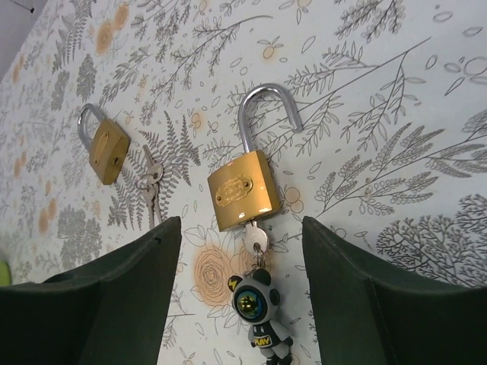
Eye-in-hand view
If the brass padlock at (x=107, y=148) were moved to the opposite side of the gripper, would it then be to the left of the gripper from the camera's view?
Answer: no
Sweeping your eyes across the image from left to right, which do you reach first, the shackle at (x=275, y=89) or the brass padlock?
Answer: the brass padlock
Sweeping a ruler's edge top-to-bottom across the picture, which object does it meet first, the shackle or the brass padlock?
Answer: the shackle
